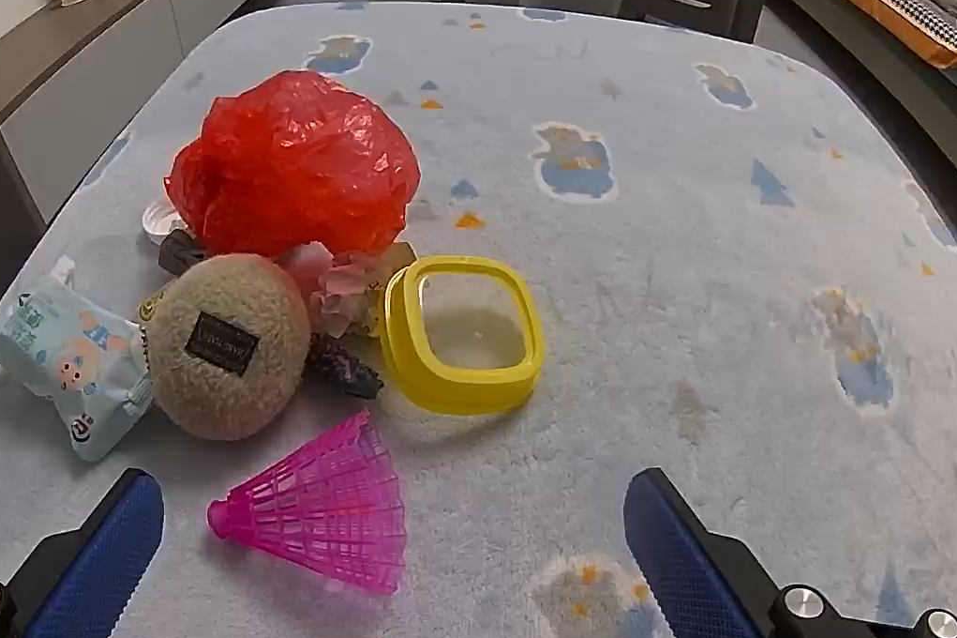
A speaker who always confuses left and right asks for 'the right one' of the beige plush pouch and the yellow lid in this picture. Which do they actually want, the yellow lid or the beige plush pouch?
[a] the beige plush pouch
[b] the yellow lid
a
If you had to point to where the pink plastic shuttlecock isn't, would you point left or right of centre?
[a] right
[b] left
a
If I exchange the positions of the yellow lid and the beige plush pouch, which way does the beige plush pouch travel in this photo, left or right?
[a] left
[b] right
b
